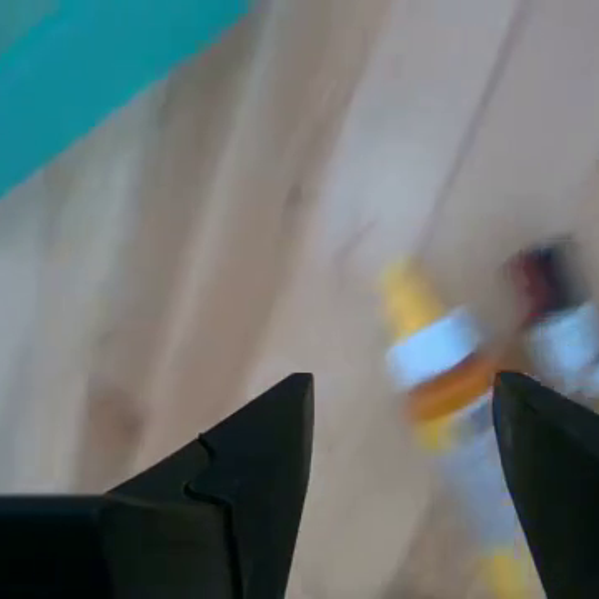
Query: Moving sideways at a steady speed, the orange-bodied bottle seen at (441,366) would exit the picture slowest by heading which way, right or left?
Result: Left.
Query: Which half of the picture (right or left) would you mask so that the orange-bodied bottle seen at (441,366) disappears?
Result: Right.
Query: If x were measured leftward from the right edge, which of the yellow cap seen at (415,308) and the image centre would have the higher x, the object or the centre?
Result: The centre.
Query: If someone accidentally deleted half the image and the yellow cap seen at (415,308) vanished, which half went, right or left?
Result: Right.
